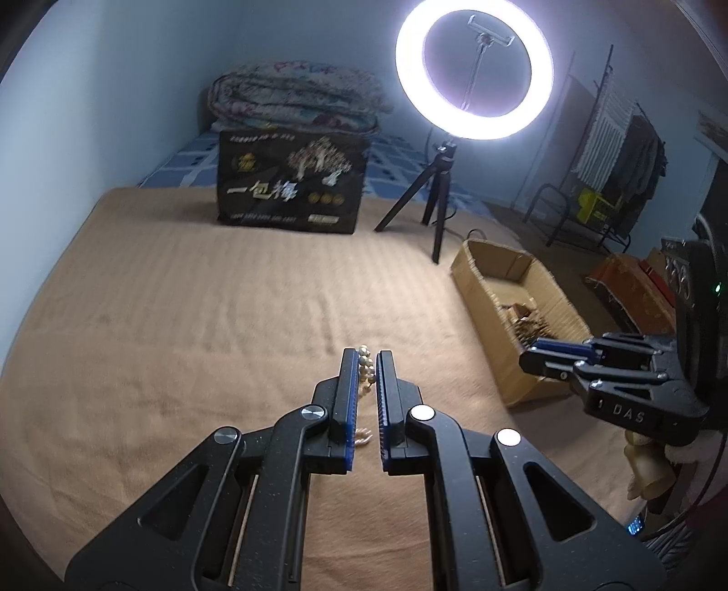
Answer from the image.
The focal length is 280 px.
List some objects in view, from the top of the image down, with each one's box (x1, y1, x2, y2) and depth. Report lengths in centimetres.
metal clothes rack: [523, 45, 631, 254], 207.4 cm
black printed box: [217, 130, 369, 234], 40.4 cm
cardboard box: [451, 240, 591, 406], 46.4 cm

